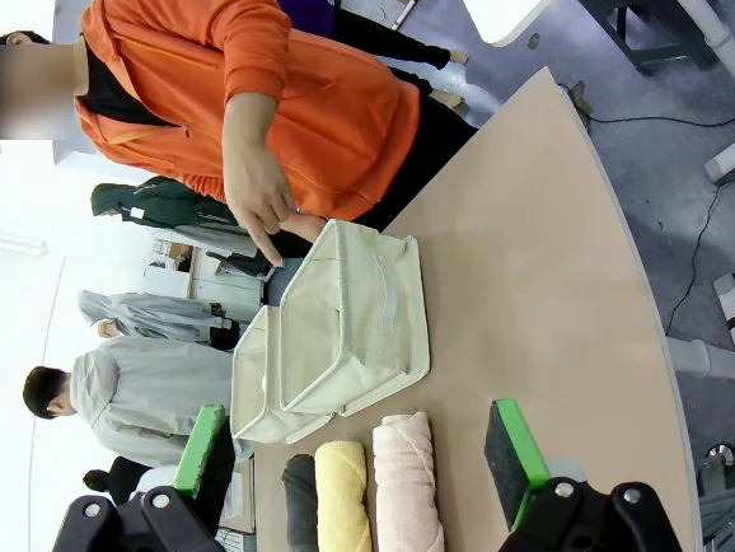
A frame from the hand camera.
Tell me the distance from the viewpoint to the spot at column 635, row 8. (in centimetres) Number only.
123.9
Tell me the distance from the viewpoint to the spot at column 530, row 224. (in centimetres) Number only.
48.0
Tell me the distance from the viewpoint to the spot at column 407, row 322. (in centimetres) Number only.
61.3
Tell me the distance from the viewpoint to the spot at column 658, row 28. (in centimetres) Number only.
116.0
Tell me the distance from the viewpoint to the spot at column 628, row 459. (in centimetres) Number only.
31.9
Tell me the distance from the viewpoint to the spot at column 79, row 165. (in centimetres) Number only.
415.0
